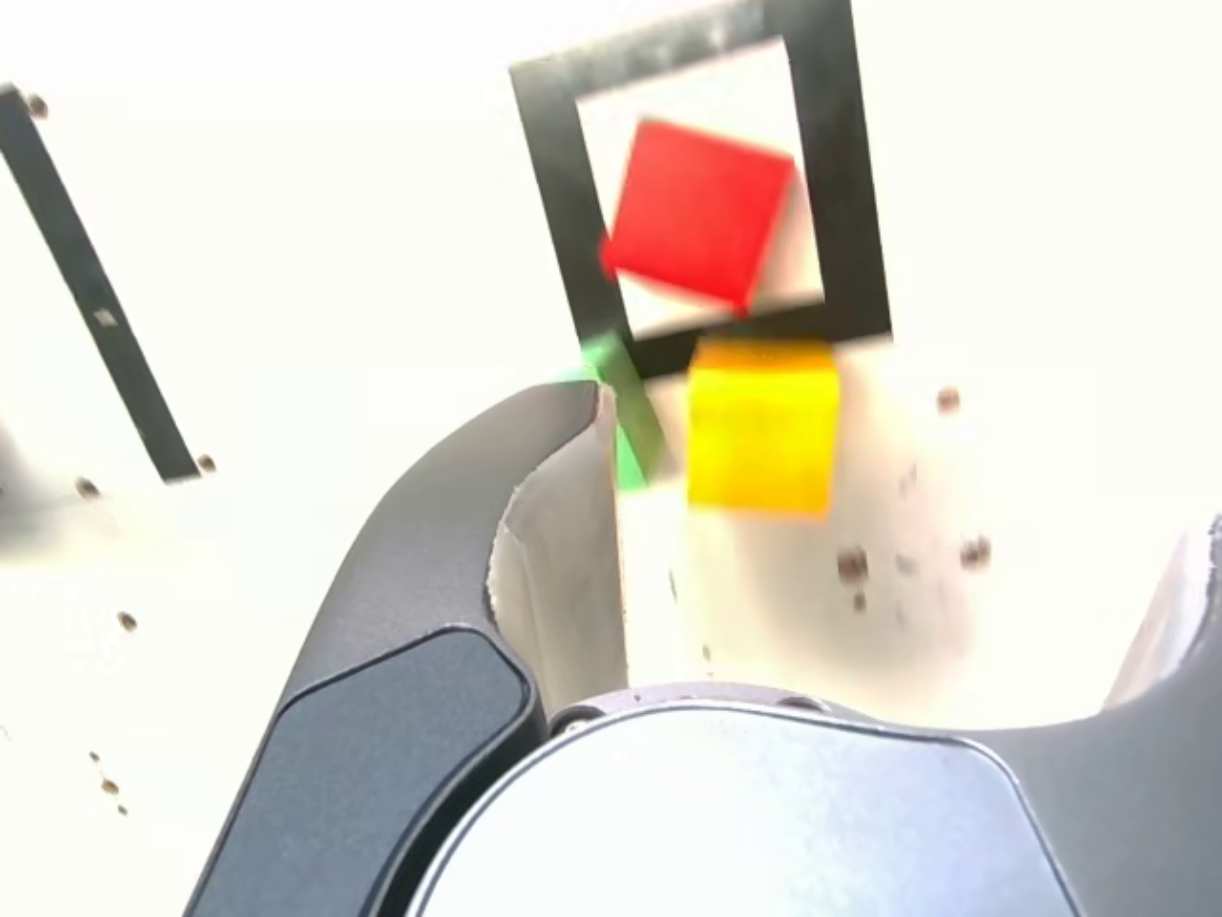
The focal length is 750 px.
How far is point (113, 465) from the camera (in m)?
0.309
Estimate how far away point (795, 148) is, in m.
0.214
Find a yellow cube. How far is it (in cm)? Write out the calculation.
Location: (764, 423)
Edges: (685, 423), (837, 433)
Span in pixels = sqrt((837 - 685)^2 + (433 - 423)^2) = 152 px
Real span: about 4.1 cm
Depth = focal length * real span / span in pixels = 750 * 4.1 / 152 = 20.2 cm
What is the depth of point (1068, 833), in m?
0.051
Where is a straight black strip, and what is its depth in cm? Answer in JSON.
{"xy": [84, 289], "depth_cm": 27.9}
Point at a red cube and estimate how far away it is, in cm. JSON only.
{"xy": [699, 211], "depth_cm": 18.8}
